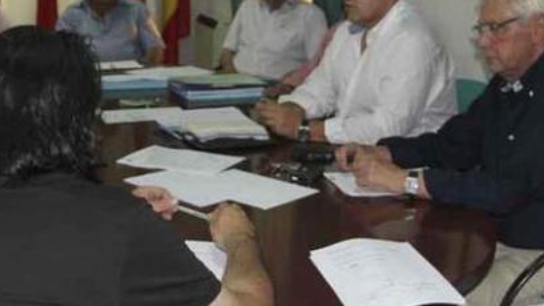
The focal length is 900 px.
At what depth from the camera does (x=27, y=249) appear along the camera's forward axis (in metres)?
1.21

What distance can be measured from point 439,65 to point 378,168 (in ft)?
3.42

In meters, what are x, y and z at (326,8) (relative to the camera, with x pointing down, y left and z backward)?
(-0.74, -0.28, -4.60)

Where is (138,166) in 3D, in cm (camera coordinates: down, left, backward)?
(4, 35, -234)

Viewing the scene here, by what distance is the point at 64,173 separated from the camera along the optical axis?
4.32ft

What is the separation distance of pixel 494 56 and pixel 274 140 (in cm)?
67

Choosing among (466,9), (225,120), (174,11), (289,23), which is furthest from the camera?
(174,11)

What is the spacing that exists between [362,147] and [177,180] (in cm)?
54

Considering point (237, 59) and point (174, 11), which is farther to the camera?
point (174, 11)

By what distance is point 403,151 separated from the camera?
2.59m

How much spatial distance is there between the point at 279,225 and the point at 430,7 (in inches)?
88.4

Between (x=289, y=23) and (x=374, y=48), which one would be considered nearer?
(x=374, y=48)

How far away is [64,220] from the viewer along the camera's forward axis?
4.02 feet

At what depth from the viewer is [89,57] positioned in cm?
138

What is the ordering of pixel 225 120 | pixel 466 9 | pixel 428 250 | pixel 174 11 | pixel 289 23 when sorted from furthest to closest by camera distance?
pixel 174 11, pixel 289 23, pixel 466 9, pixel 225 120, pixel 428 250

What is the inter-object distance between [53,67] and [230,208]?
551 mm

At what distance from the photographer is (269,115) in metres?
2.78

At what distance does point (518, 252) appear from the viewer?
94.2 inches

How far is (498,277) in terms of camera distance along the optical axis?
2310mm

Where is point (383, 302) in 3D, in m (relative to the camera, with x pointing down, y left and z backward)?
(0.25, -0.18, -1.52)

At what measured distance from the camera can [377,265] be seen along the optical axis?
1.67 m

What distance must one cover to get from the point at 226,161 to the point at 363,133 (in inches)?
25.1

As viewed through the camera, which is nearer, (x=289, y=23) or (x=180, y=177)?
(x=180, y=177)
